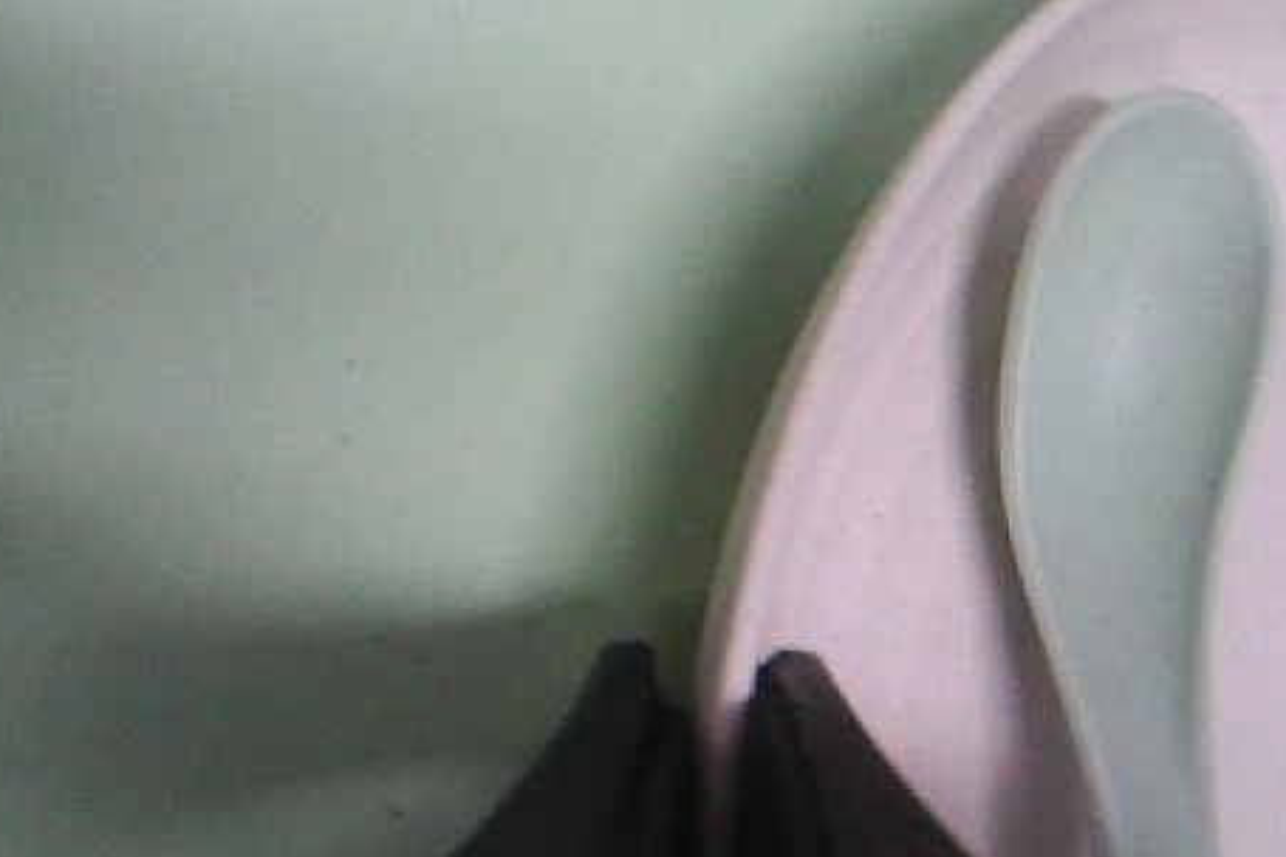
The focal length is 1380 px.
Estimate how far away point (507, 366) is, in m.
0.131
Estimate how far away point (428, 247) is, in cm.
12.8
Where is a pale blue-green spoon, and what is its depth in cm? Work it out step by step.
Pixel: (1140, 524)
Endpoints: (1100, 854), (1156, 93)
Size in pixels = √((1156 − 1100)² + (854 − 93)²) = 763 px
Real size ≈ 8.9 cm
Distance = focal length × real size / size in pixels = 1380 × 8.9 / 763 = 16.1 cm
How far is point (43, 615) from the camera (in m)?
0.106
